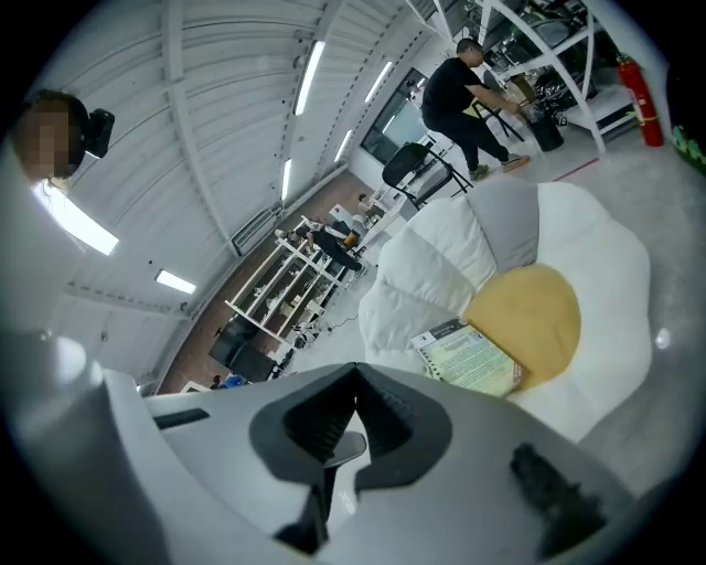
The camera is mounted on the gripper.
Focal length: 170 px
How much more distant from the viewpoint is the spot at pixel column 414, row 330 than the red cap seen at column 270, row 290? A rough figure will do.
I don't see any red cap in this image.
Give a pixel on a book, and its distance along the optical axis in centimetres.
column 469, row 356, 39 centimeters
